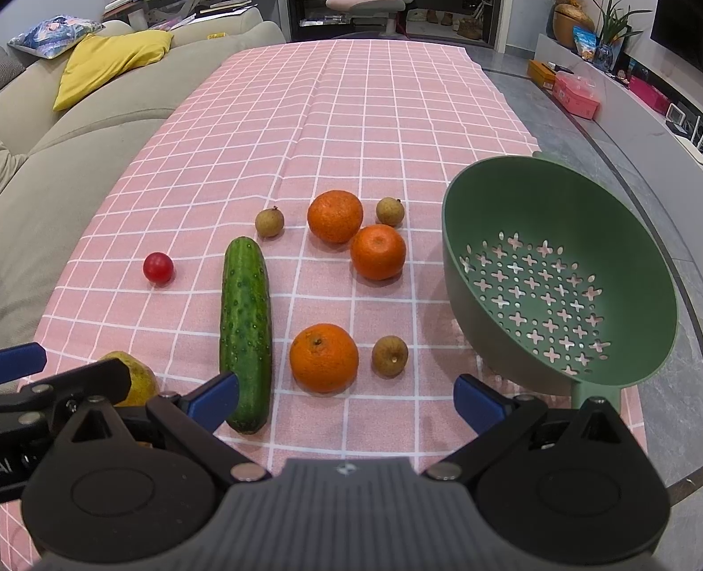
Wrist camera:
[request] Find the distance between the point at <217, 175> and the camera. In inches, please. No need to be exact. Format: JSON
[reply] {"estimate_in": 14}
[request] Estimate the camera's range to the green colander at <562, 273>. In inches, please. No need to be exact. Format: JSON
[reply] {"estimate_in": 11}
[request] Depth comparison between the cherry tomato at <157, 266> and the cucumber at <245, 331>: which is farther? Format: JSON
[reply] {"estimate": "cherry tomato"}
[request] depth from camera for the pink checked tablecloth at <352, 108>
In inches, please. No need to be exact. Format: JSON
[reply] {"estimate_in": 18}
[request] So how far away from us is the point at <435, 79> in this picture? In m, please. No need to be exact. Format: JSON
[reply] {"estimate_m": 0.53}
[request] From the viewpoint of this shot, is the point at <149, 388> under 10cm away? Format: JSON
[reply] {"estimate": false}
